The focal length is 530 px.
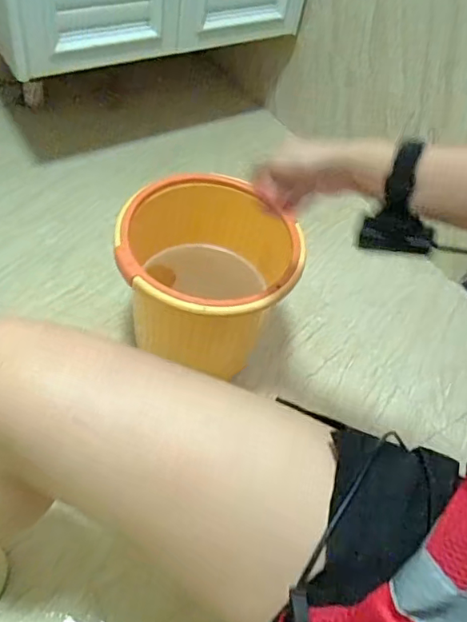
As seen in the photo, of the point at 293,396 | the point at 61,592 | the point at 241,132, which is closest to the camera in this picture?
the point at 61,592

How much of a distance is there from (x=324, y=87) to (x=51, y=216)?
2.299 feet

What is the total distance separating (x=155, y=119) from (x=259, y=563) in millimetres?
1100

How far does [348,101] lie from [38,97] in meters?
0.717

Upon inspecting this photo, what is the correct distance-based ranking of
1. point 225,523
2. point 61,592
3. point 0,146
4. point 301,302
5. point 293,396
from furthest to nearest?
point 0,146 → point 301,302 → point 293,396 → point 61,592 → point 225,523

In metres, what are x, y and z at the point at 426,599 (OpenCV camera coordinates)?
(0.105, 0.156, 0.308)

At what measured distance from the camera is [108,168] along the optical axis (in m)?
1.209

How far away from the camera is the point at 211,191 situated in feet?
2.665

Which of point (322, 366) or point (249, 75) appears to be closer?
point (322, 366)

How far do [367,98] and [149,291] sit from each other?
802 millimetres

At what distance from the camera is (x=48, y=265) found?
1.034 metres

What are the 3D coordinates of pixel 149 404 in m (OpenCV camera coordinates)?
(-0.060, 0.066, 0.380)

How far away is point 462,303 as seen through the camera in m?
1.107

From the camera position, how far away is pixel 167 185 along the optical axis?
0.795 metres

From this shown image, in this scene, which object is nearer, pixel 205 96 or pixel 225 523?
pixel 225 523

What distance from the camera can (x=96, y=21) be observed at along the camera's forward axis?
2.944 ft

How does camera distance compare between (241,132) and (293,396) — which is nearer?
(293,396)

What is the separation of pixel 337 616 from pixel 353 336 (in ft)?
2.310

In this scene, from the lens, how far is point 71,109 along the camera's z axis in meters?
1.199

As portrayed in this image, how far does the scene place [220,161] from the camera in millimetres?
1338

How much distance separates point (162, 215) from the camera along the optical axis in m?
0.841

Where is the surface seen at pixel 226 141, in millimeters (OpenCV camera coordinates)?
(-18, -435, 1318)

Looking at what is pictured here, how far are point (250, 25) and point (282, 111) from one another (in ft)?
0.788
